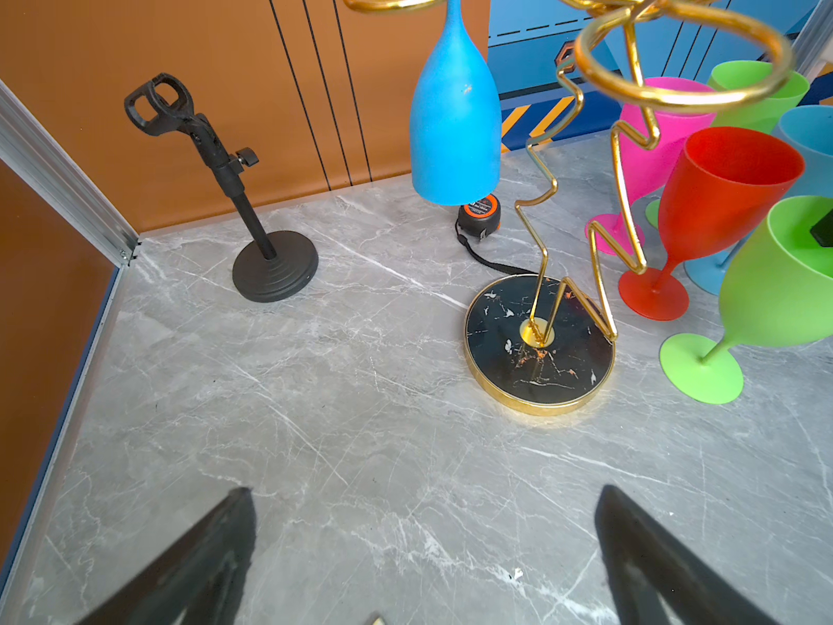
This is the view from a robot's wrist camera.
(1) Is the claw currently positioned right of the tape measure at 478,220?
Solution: Nope
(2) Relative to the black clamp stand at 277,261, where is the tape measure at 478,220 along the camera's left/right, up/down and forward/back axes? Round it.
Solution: Right: 26 centimetres, up: 5 centimetres, forward: 0 centimetres
